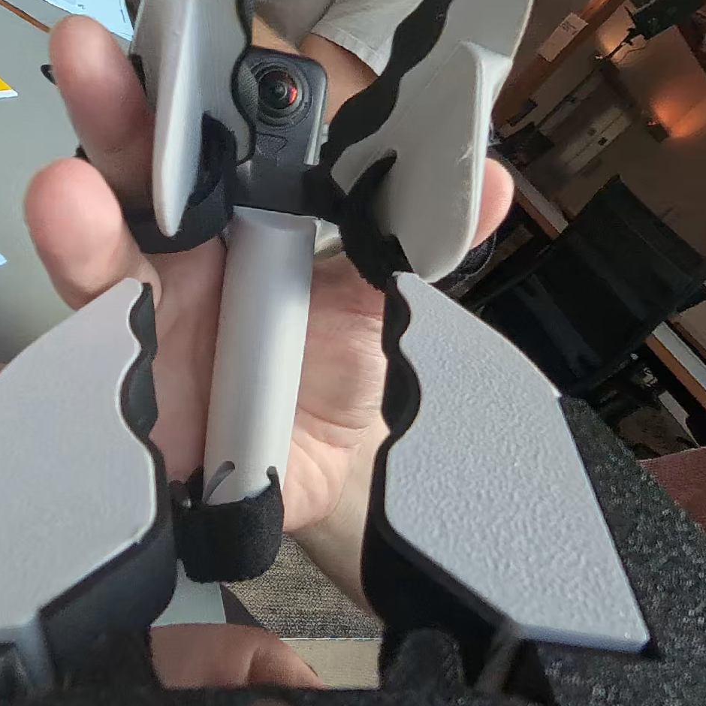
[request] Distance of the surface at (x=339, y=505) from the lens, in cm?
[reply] 26.0 cm
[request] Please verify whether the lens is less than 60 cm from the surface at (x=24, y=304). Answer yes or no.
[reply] yes
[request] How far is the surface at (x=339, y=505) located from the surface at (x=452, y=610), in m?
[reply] 0.195 m
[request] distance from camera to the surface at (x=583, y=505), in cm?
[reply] 8.0 cm
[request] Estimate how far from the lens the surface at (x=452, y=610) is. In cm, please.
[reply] 6.9 cm
